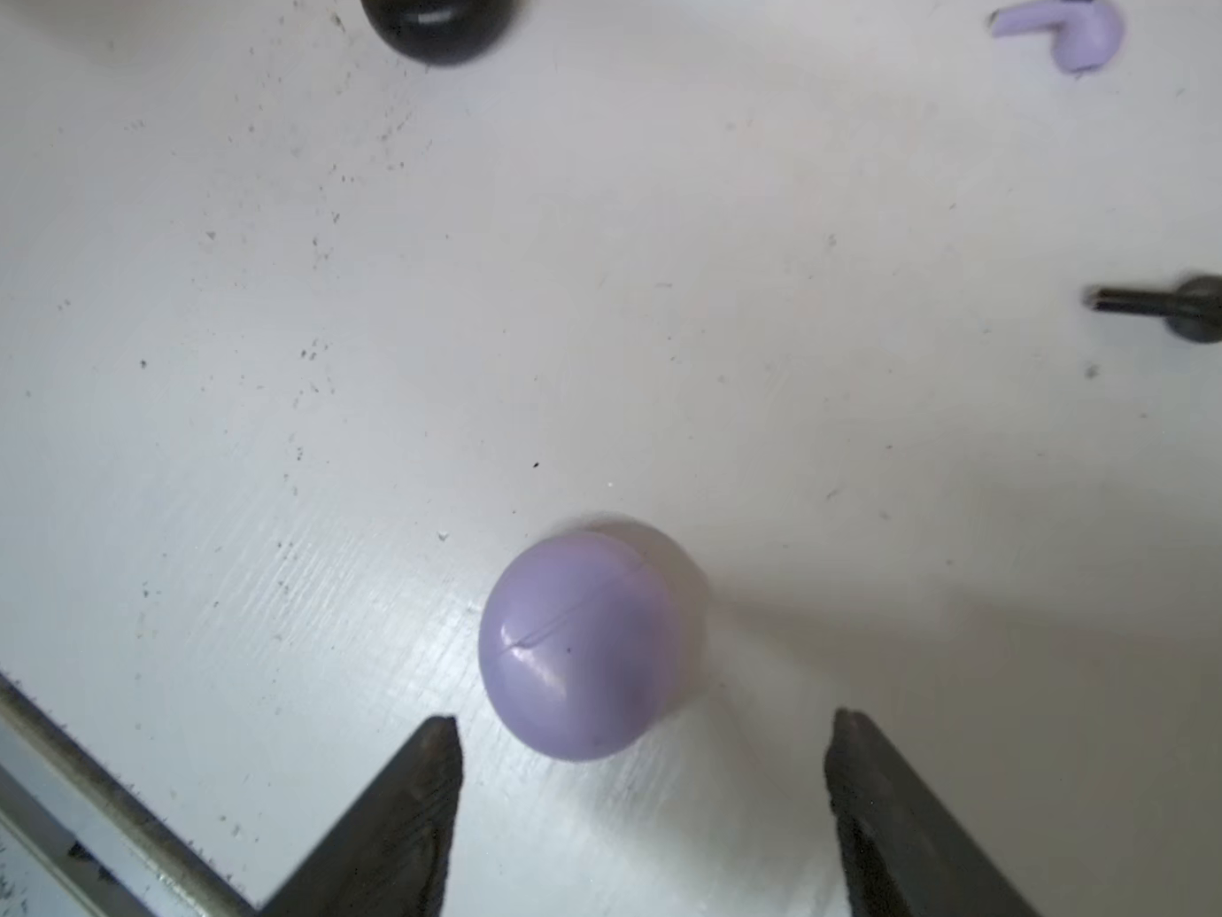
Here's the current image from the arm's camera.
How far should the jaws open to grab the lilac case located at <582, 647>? Probably around 4.9 cm.
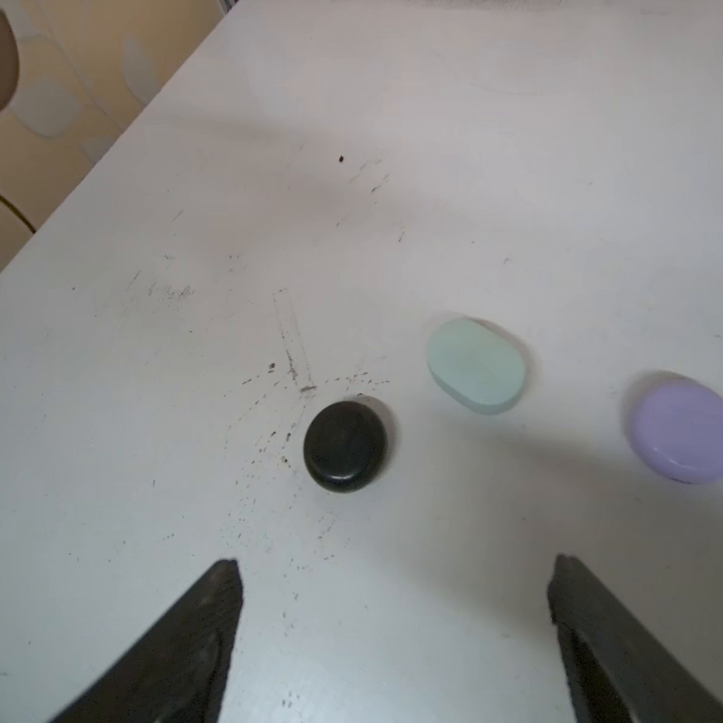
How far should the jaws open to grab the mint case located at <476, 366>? Probably around 6.0 cm.
